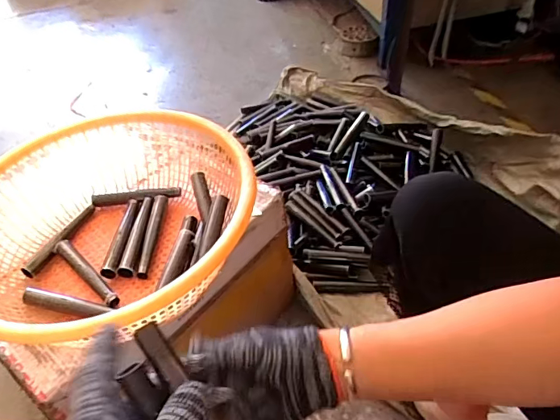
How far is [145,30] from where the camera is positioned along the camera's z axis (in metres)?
1.904

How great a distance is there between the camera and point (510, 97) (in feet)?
4.858

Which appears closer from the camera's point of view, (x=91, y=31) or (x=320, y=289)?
(x=320, y=289)

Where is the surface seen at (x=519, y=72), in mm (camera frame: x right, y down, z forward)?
(707, -411, 1465)

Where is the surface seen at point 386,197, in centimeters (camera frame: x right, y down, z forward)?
(22.8, -2.8, 103.8)

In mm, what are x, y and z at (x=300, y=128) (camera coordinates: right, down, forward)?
(51, -216, 1247)

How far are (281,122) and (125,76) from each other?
71.1cm

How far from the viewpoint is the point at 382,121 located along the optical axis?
4.415ft

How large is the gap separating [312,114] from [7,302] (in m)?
0.941

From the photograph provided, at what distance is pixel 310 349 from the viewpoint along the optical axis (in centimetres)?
40.2

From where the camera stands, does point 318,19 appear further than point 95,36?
No

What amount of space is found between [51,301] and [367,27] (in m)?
1.398

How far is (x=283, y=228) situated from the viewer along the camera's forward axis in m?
0.797

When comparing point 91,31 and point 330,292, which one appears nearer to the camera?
point 330,292

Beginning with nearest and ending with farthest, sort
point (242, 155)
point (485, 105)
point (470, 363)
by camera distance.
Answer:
point (470, 363)
point (242, 155)
point (485, 105)

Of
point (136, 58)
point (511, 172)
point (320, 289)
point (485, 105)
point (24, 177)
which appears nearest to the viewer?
point (24, 177)

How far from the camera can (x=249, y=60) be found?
1.694m

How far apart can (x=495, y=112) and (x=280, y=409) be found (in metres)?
1.230

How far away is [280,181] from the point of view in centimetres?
110.9

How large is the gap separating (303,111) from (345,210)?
0.440 m

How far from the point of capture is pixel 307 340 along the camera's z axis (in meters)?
0.407

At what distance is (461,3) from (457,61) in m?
0.182

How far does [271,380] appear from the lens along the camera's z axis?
391 millimetres
